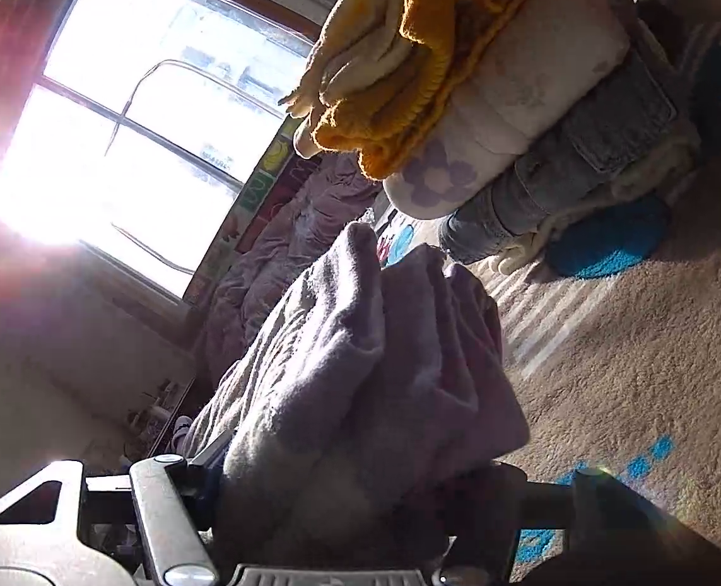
Which is nearer in depth, the surface at column 178, row 118 or the surface at column 357, row 123? surface at column 357, row 123
How far away does the surface at column 86, row 163 sit from the point where this was shot (m)? Just the number. 1.9
Tell me the distance from the viewpoint to the surface at column 136, row 234. Answer in m. Just the number. 2.0
Please compute the straight-line distance between the surface at column 178, row 118 and the surface at column 86, row 163. Answer in m. Just the number. 0.5
Depth estimate for the surface at column 11, row 480, please. Answer in m. Just the number. 1.6
Now find how far the surface at column 357, row 123 is from the surface at column 694, row 261. Answer in m. Just the number. 0.2
If I'm looking through this camera, how far away is the surface at column 113, row 340 (m)? Just the number. 2.2
In three-dimensional space, how far apart are the surface at column 136, row 234 and the surface at column 113, row 340 (m)? Just the number. 0.6
